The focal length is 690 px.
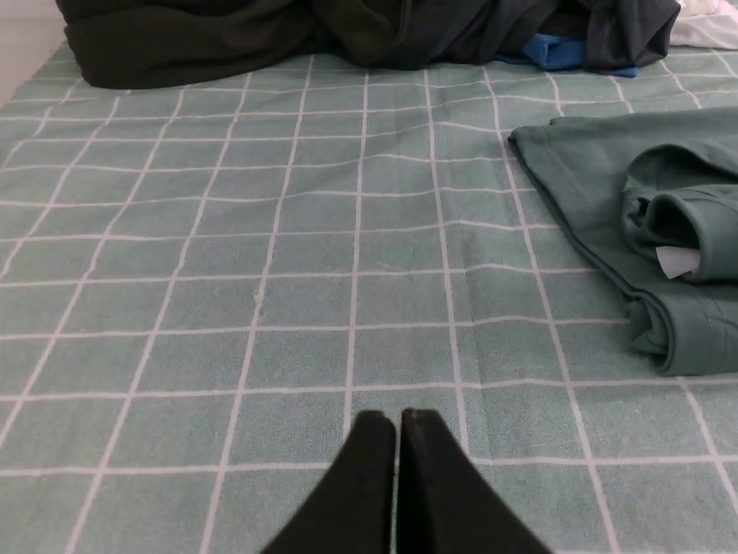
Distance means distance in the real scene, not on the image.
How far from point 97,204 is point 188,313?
5.17 inches

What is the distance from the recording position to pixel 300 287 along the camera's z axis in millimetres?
354

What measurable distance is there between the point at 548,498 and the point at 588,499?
0.047 ft

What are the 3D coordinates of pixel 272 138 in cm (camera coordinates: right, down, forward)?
(-6.7, -9.6, 48.5)

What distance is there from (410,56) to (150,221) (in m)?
0.26

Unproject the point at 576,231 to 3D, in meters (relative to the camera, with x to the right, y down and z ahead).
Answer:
(0.111, -0.024, 0.371)

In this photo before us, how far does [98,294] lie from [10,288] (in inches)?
1.91

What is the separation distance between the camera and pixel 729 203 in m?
0.30

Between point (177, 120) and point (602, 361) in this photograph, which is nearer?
point (602, 361)

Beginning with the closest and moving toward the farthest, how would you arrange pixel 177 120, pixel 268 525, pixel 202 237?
1. pixel 268 525
2. pixel 202 237
3. pixel 177 120

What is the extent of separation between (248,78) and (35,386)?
0.34 meters

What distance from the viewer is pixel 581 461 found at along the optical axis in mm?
262

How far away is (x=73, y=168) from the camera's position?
462 millimetres

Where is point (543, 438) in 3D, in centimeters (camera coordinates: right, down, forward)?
(6.8, 6.4, 27.1)

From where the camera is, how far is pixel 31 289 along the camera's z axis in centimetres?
36.4

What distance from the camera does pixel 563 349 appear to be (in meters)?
0.31

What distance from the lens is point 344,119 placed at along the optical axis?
1.649ft

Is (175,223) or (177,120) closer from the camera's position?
(175,223)

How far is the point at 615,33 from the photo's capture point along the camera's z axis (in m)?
0.53

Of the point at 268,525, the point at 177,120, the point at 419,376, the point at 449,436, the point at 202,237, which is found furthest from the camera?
the point at 177,120

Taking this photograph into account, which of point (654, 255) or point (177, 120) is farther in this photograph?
point (177, 120)

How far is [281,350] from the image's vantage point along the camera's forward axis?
31.9cm

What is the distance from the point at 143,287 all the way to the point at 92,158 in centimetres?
15.4
